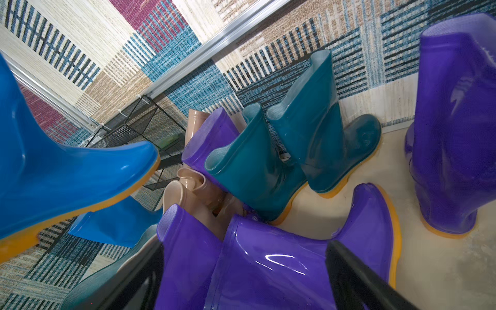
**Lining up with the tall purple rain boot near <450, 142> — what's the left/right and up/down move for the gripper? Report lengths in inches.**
right by 9.3 inches / up by 0.3 inches

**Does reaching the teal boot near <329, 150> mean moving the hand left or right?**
right

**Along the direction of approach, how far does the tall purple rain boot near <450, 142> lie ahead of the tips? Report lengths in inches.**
4.9 inches

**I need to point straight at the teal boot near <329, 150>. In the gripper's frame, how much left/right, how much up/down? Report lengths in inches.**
right by 7.0 inches / down by 2.8 inches

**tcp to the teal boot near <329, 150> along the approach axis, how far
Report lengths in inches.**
10.8 inches

